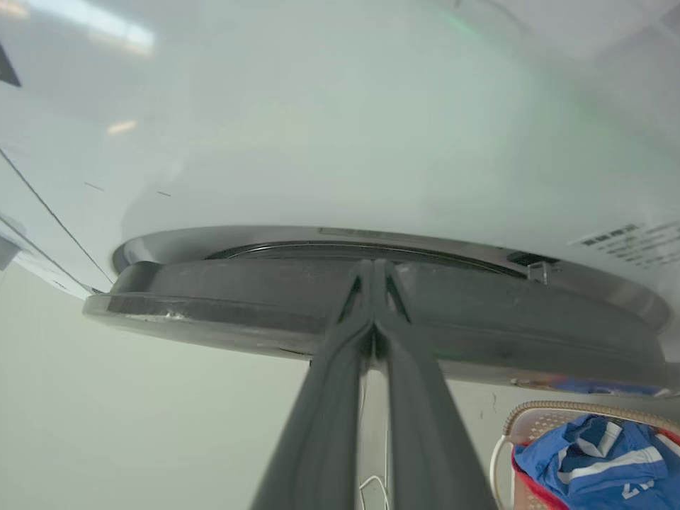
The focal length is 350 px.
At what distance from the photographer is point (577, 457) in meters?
0.452

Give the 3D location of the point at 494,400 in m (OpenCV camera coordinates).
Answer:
(0.358, 0.338, 0.785)

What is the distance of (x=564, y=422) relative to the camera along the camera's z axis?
49.1cm

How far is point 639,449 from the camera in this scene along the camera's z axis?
0.426 metres

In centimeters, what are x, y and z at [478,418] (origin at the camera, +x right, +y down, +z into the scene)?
(33.1, 39.4, 81.6)

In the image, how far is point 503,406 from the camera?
0.756 m

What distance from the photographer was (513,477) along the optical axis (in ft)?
1.800

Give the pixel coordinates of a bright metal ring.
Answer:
[618, 290]

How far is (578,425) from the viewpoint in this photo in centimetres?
47.6

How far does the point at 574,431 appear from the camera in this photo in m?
0.473

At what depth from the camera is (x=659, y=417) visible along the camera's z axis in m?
0.377
